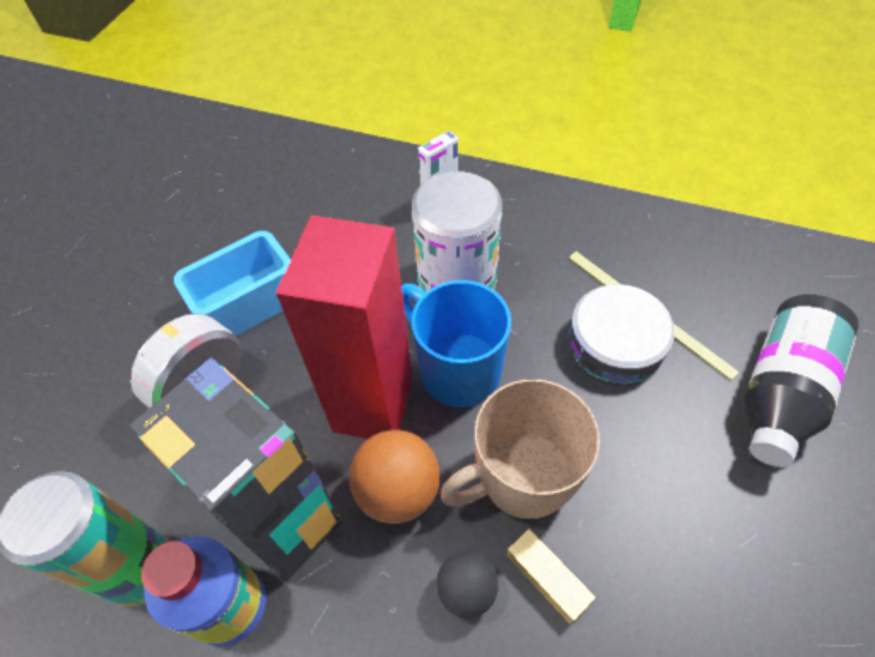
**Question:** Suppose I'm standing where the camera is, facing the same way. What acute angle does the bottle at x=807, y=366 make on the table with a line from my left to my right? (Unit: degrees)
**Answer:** around 59°

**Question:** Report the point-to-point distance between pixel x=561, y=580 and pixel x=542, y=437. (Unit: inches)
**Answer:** around 4 in

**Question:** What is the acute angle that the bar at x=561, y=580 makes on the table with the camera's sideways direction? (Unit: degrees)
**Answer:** around 48°

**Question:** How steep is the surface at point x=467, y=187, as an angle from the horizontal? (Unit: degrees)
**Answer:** around 0°

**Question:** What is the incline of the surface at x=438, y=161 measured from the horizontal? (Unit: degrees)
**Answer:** around 89°

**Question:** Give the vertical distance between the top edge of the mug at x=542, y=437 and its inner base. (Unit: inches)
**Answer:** around 3 in

